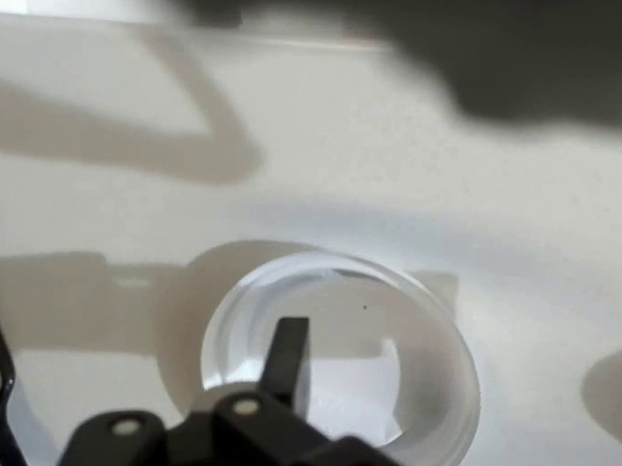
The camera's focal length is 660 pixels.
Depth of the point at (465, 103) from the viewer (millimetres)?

189 millimetres

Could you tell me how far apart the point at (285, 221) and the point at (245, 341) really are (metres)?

0.046 metres

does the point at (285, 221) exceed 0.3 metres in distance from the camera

no

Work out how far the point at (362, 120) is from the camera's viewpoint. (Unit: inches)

7.9 inches

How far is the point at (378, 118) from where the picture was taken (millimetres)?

198 millimetres

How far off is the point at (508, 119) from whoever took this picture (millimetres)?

186 millimetres

